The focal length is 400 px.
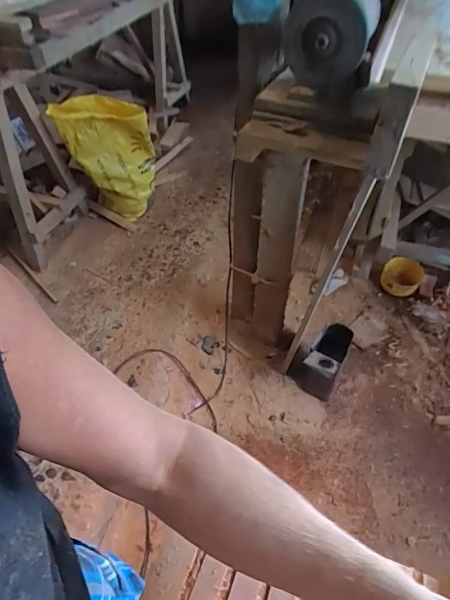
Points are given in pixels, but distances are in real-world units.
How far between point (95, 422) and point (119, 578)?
1.660 ft

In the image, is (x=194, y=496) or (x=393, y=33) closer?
(x=194, y=496)

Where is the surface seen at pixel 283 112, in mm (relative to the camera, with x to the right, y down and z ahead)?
(125, -399, 848)

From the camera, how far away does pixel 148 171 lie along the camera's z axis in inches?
69.65

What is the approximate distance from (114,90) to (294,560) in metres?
2.437

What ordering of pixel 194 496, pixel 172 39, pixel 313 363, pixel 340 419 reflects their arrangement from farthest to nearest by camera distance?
pixel 172 39, pixel 340 419, pixel 313 363, pixel 194 496

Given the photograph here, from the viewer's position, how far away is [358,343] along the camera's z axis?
162.4 centimetres

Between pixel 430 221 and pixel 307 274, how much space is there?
0.778 meters

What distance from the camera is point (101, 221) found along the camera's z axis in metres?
1.827

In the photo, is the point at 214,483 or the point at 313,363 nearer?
the point at 214,483

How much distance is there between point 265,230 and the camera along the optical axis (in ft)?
3.737

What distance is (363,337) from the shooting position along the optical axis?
1.653 m

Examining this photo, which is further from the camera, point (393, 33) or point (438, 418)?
point (393, 33)

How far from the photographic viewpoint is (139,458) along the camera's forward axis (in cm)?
29.2

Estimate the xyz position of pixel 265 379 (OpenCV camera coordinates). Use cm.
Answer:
(14.8, 29.4, 147.4)

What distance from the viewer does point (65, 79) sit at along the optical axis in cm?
237.2

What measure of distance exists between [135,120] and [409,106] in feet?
3.761

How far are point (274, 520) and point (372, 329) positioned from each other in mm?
1512

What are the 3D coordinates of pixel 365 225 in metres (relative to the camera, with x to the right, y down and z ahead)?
(0.669, -0.355, 1.893)

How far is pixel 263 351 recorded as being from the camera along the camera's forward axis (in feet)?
5.033

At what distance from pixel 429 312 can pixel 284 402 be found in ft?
2.502

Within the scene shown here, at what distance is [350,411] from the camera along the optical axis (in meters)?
1.438

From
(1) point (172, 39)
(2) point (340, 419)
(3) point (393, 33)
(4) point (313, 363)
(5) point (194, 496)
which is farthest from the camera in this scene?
(1) point (172, 39)
